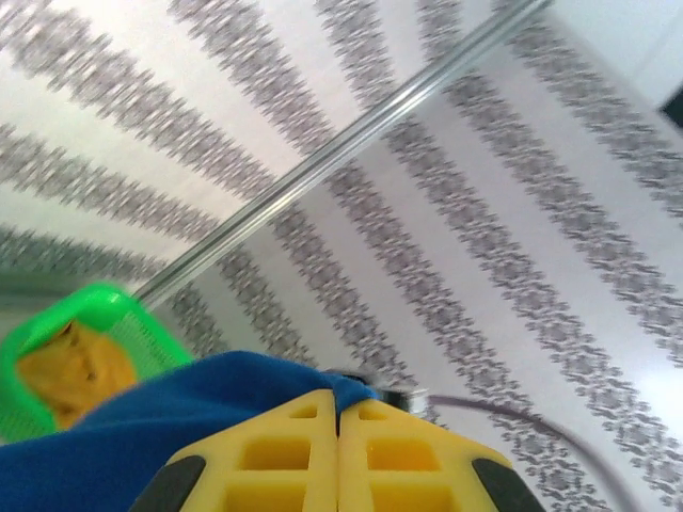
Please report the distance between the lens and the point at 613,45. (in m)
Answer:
0.673 meters.
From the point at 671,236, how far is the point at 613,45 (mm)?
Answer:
321 millimeters.
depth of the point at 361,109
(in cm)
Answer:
73.7 centimeters.
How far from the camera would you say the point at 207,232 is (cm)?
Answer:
80.5 centimeters.
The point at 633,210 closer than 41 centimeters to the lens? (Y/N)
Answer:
N.
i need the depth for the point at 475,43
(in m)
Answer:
0.717 meters.
